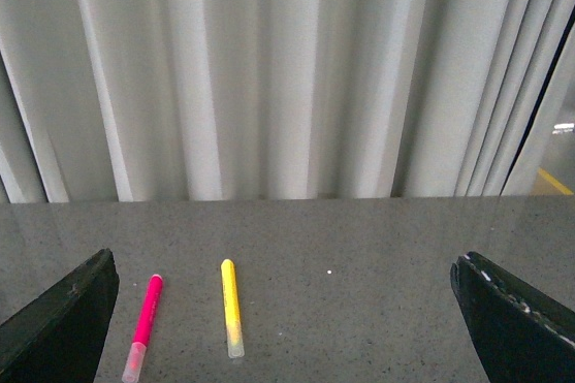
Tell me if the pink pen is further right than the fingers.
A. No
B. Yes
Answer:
A.
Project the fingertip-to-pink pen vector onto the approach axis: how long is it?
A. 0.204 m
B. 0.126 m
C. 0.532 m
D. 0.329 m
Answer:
A.
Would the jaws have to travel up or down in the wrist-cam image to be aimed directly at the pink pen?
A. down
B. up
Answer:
A.
